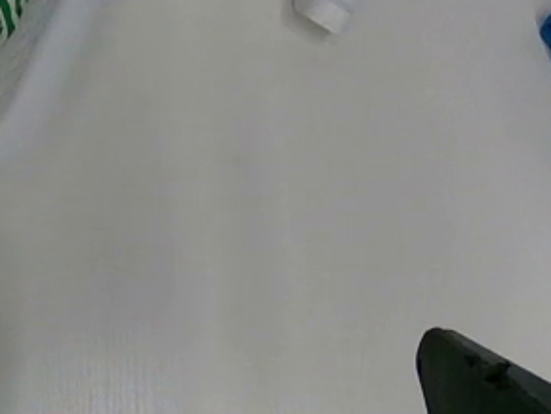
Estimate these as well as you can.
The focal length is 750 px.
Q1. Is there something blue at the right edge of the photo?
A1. Yes, a small part of something.

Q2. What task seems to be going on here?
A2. Unclear, perhaps picking up or moving tabletop items.

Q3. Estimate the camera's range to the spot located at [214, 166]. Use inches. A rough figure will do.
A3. The camera is 16 inches from the spot located at [214, 166].

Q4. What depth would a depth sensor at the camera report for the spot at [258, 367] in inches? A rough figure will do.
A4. Estimated at 15 inches.

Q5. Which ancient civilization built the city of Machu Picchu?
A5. The Inca civilization built Machu Picchu in the 15th century.

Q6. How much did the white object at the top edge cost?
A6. Can't tell from the photo.

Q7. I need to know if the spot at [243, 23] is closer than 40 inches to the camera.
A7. Yes

